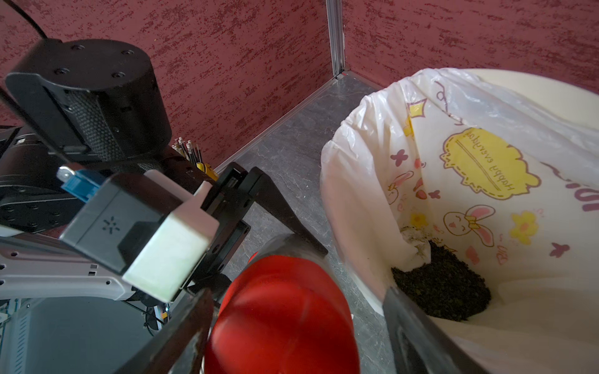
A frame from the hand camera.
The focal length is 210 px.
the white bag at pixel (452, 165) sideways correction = right 7.8 in
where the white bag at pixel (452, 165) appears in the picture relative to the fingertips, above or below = above
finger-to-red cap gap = 0.8 in
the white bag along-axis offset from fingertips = 7.4 in
